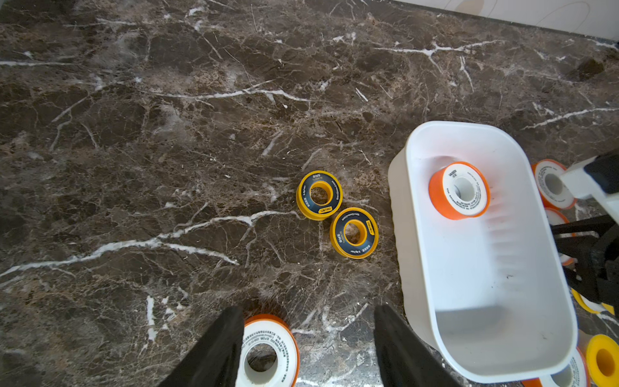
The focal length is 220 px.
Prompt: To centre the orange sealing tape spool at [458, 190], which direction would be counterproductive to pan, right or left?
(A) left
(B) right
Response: A

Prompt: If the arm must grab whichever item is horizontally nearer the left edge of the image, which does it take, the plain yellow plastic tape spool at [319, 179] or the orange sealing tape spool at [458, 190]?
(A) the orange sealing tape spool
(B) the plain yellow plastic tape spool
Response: B

